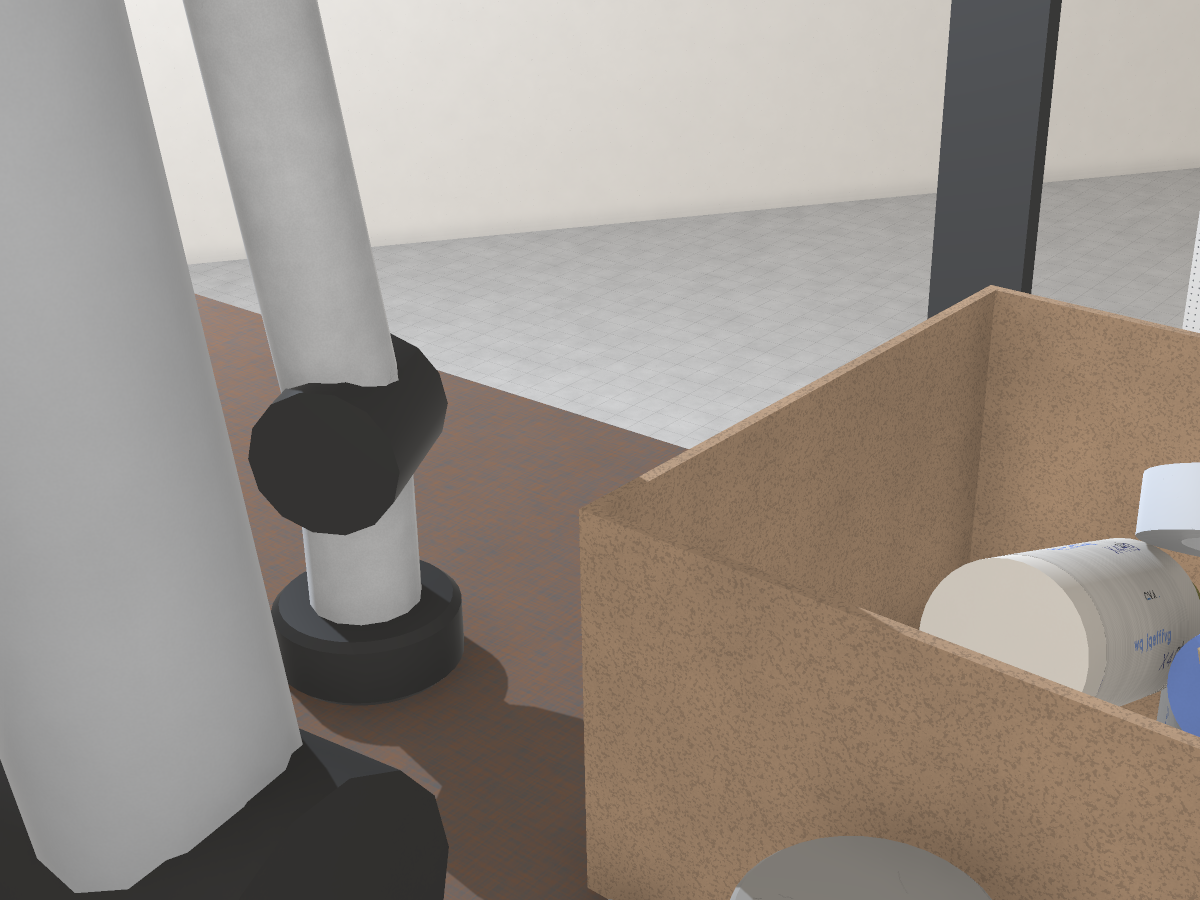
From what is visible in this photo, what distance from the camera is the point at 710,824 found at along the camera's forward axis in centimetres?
58.6

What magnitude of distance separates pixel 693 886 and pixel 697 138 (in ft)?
10.052

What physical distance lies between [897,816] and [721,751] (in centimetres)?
7.1

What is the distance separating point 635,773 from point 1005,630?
0.147m

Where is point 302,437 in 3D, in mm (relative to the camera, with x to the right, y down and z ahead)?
(-131, -5, 713)

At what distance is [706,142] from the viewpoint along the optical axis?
11.658 feet

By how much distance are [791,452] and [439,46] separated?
2.804 m

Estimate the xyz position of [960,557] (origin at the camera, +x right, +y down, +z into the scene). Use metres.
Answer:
(0.183, 0.055, 0.826)

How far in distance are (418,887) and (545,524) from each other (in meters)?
0.461

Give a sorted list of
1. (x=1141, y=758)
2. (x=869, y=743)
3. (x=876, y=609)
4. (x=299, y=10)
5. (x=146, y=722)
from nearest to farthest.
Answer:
(x=146, y=722), (x=1141, y=758), (x=869, y=743), (x=299, y=10), (x=876, y=609)

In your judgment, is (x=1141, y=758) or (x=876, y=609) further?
(x=876, y=609)

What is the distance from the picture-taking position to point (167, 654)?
0.391 metres

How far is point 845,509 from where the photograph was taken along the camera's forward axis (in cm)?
71.7

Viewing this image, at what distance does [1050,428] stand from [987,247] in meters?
1.251

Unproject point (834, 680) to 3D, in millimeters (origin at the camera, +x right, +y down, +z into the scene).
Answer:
(75, 74, 522)

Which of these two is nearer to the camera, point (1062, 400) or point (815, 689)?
point (815, 689)

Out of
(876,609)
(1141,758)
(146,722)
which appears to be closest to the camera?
(146,722)

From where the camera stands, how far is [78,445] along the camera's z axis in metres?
0.356

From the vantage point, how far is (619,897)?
63.6cm

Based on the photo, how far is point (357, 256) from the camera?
702 millimetres

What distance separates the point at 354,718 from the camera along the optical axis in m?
0.756

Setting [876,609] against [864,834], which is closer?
[864,834]

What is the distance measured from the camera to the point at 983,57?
1.898 metres
